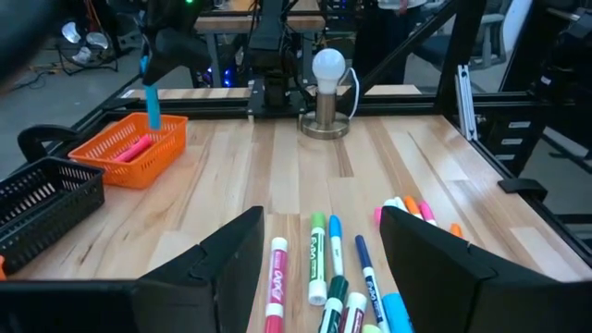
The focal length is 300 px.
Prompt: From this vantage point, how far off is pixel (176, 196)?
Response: Depth: 43.9 cm.

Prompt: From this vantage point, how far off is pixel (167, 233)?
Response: Depth: 37.8 cm.

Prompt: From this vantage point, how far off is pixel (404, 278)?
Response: Depth: 8.9 cm.

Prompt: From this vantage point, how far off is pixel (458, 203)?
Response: Depth: 41.6 cm.

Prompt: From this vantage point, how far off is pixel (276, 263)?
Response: Depth: 32.6 cm.

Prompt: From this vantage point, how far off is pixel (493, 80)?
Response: Depth: 270.1 cm.

